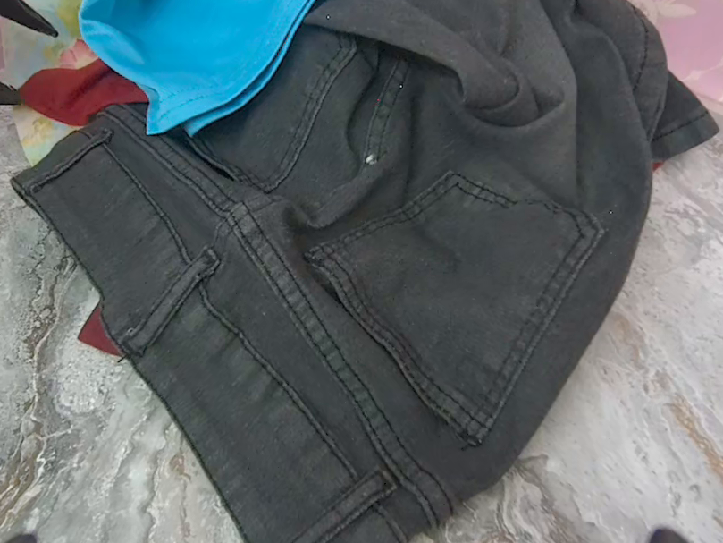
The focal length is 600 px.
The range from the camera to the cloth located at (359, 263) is 30.0 cm.
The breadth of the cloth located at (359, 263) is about 31.1 cm.
